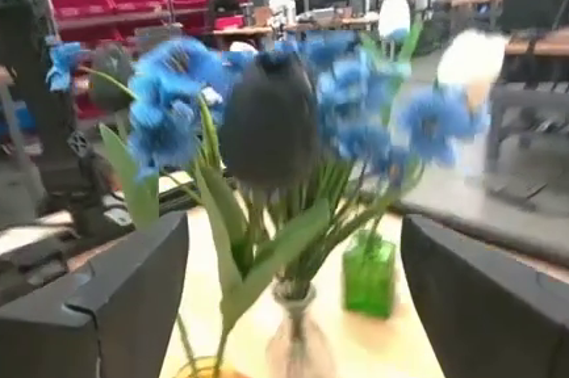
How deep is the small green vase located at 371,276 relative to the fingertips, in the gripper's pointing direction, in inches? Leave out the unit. 11.0
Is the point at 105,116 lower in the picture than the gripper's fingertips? no
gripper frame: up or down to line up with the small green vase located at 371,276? down
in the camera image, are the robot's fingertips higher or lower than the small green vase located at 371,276 higher
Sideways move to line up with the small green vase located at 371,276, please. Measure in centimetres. right by 11.1
